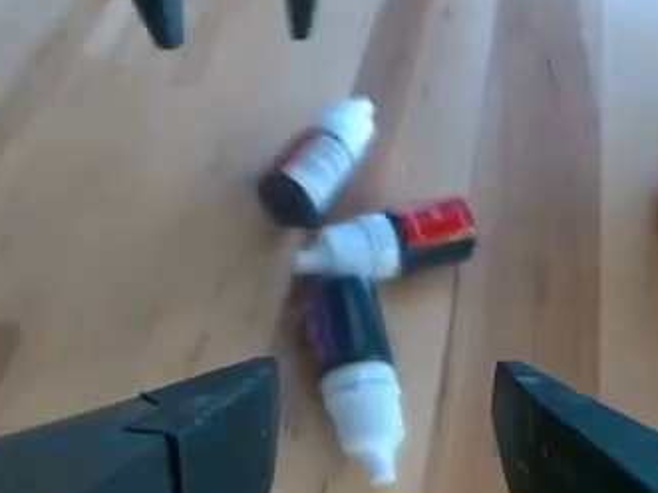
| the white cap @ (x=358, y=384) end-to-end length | 27 mm |
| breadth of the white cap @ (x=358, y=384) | 15 mm |
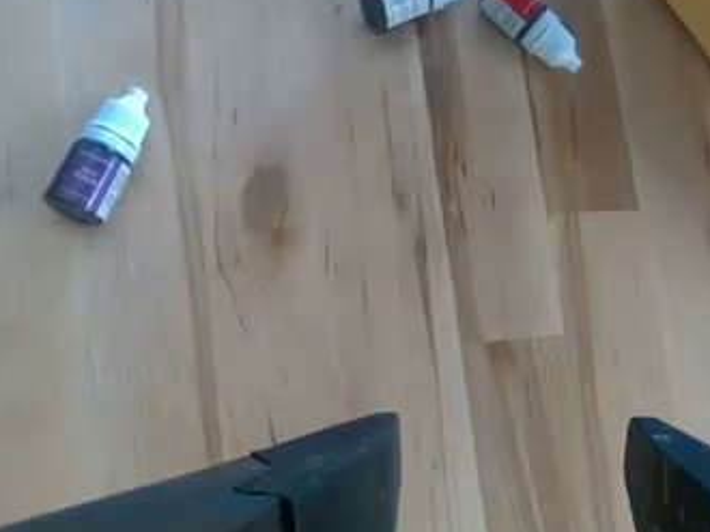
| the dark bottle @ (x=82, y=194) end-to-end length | 50 mm |
